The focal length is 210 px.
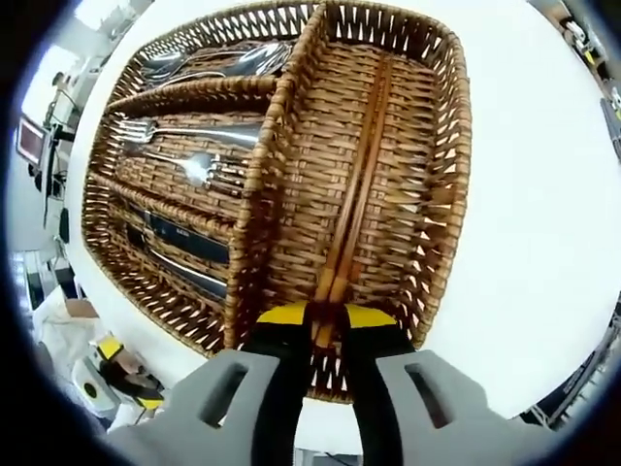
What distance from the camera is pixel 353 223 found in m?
0.127

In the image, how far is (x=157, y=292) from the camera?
131mm

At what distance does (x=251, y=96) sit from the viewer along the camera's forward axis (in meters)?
0.123

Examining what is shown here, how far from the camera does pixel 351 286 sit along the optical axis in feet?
0.428

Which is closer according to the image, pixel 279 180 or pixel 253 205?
pixel 253 205

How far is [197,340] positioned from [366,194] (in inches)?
6.26

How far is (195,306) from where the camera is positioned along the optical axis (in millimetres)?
138

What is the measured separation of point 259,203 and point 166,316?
12.5 centimetres

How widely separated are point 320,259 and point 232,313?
6.6 centimetres

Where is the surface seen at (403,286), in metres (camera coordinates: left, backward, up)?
(-0.054, -0.125, -0.047)

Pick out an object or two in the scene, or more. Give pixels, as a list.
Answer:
- basket (441, 184)

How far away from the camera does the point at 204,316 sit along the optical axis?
5.23 inches

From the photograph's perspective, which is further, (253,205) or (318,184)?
(318,184)

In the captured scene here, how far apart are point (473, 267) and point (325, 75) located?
0.201m

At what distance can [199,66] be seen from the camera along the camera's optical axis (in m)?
0.144

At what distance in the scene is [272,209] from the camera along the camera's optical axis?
12.7 centimetres

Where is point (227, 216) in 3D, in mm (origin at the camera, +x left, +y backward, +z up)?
(68, -138, 0)
